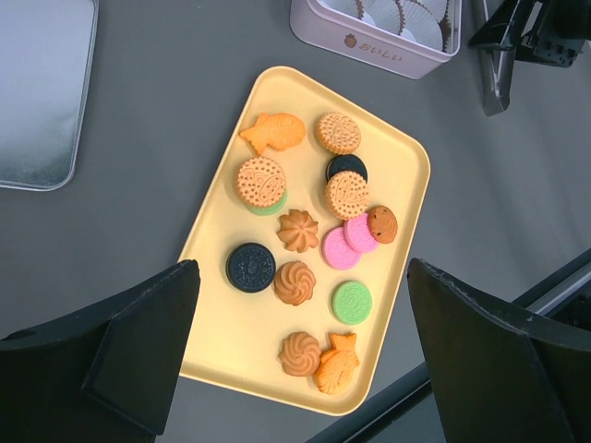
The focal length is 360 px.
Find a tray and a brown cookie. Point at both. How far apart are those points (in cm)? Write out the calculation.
Tray: pixel (238, 329), depth: about 32.8 cm
Brown cookie: pixel (382, 221), depth: about 38.1 cm
Difference across the image: about 17.4 cm
Depth difference = 38.1 - 32.8 = 5.3 cm
Straight-line distance = sqrt(difference across the image^2 + depth difference^2) = sqrt(17.4^2 + 5.3^2) = 18.2 cm
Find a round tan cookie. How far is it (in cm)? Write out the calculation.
Pixel: (337, 131)
Opposite edges: (322, 117), (355, 150)
Size in pixels = sqrt((355 - 322)^2 + (150 - 117)^2) = 47 px
Physical size: about 4.7 cm
Depth = focal length * physical size / size in pixels = 360 * 4.7 / 47 = 36.0 cm
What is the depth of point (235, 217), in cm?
33.7
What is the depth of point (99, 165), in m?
0.299
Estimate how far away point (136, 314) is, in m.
0.095
